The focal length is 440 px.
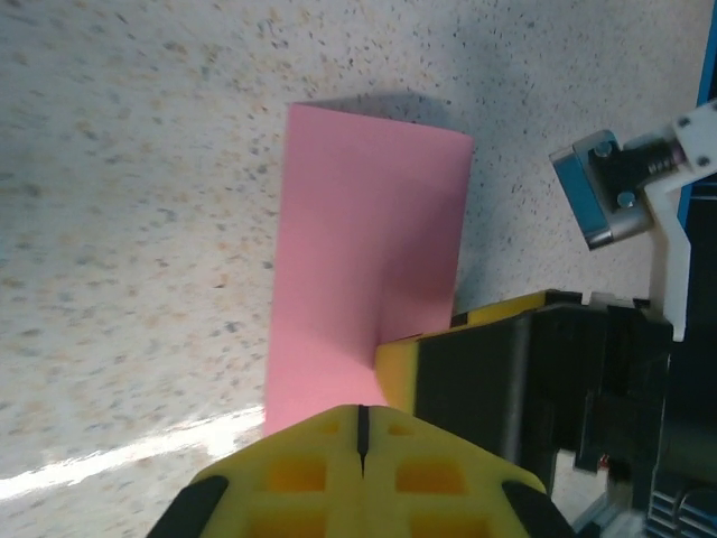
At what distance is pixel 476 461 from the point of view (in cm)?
6.6

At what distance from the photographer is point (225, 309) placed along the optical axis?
156mm

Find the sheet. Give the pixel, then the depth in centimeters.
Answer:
(359, 247), 18.4 centimeters

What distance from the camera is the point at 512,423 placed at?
13.4 centimetres

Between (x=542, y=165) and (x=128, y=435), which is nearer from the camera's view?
(x=128, y=435)

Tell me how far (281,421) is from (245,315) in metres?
0.049

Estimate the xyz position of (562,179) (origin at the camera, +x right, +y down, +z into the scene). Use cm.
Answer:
(7.7, -3.3, 16.3)

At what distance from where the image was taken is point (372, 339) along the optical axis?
0.630ft

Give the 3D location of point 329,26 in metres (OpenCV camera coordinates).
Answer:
(-0.011, -0.093, 0.167)

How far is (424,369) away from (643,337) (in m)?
0.066

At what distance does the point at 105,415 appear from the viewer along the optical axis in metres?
0.135

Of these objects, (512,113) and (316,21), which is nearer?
(316,21)

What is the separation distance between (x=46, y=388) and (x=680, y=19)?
1.933ft

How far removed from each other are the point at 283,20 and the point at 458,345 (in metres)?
0.128

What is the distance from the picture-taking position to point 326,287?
0.179 meters

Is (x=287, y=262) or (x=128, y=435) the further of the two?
(x=287, y=262)

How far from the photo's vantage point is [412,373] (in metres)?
0.151

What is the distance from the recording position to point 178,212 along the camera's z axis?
0.140m
